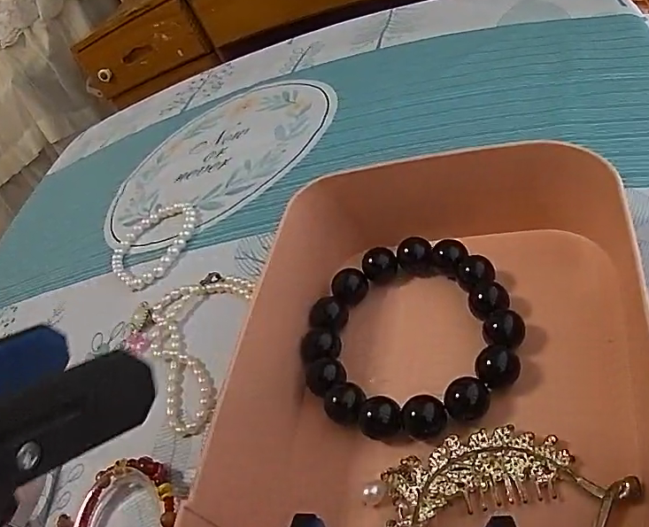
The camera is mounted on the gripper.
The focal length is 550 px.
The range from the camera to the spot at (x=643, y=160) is 0.229 m.
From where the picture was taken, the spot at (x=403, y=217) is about 0.228 m away.
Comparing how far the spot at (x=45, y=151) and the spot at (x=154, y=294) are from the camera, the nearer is the spot at (x=154, y=294).
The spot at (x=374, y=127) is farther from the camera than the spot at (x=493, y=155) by 0.140 m.
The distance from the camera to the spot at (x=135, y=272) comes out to 0.340 m.
